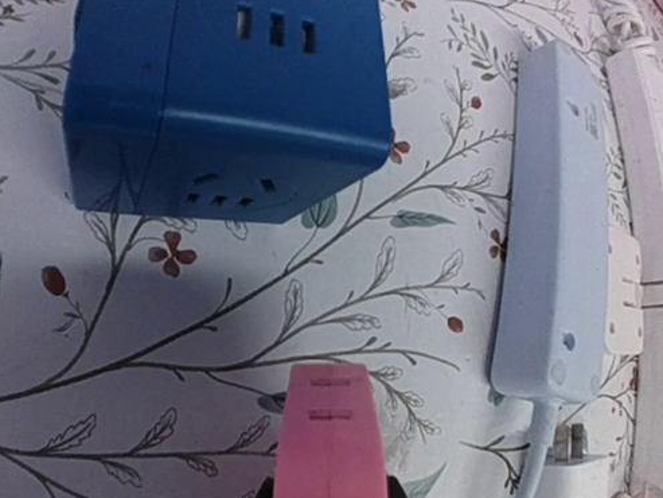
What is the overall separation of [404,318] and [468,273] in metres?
0.036

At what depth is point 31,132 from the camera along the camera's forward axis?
0.104 m

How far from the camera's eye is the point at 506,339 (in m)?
0.161

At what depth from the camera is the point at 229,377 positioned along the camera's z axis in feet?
0.395

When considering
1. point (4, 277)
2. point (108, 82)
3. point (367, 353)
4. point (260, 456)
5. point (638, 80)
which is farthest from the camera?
point (638, 80)

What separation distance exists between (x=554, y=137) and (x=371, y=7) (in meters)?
0.123

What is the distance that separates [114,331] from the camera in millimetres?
108

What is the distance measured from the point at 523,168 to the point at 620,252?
79 millimetres

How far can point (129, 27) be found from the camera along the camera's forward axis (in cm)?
6.4

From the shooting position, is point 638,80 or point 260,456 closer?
point 260,456

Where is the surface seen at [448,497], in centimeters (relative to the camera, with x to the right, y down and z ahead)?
(4.3, 9.1, 14.8)

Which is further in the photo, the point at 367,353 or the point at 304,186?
the point at 367,353

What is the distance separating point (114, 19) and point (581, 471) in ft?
0.667

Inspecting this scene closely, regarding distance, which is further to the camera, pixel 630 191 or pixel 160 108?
pixel 630 191

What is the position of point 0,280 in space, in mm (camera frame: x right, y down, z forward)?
(-84, 7, 95)

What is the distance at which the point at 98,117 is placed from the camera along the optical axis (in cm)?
6.2

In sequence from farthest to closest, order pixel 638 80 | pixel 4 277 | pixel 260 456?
pixel 638 80 > pixel 260 456 > pixel 4 277

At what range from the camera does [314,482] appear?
0.195ft

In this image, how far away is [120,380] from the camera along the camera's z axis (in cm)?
10.6

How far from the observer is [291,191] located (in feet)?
0.333

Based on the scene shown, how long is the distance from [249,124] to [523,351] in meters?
0.128

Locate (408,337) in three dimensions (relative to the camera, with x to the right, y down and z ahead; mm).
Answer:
(26, 30, 151)

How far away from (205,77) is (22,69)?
8.1 centimetres
